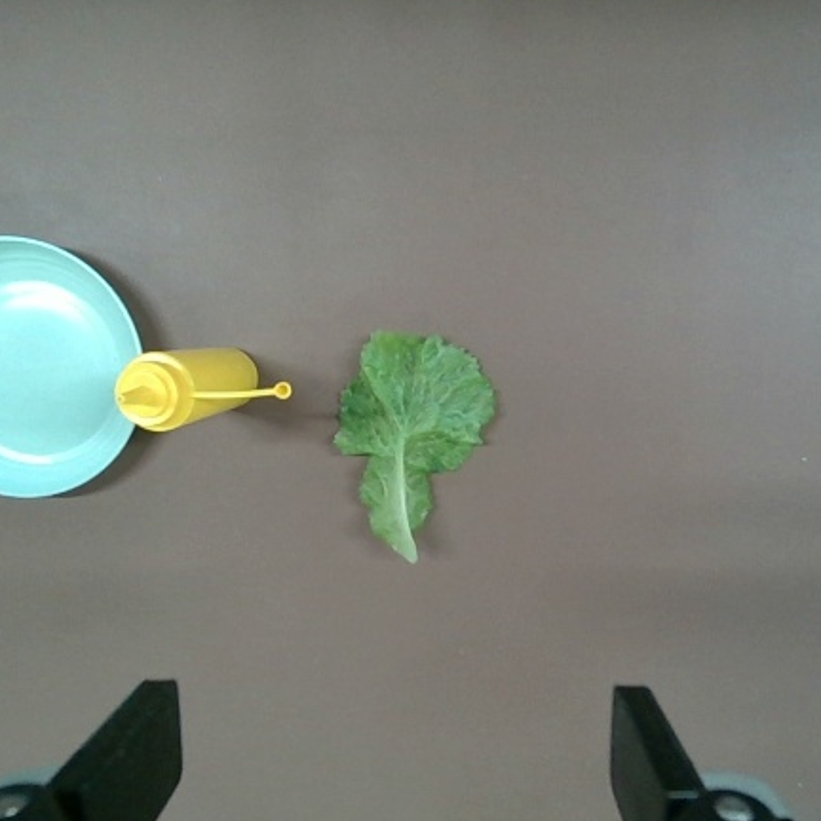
Operator: Find the gripper displacement, left-right and up-down in the camera view, that aligns it with the yellow squeeze bottle at (173, 388).
Robot: 15.0 cm left and 5.6 cm up
Operator: In the image, to point at the leaf at (419, 403), up or down for the end effector?
Robot: up
Operator: What forward advance puts the fingertips level with the leaf at (419, 403)?
Robot: approximately 40.8 cm
Operator: remaining gripper advance to the yellow squeeze bottle at (173, 388)?
Robot: approximately 27.6 cm
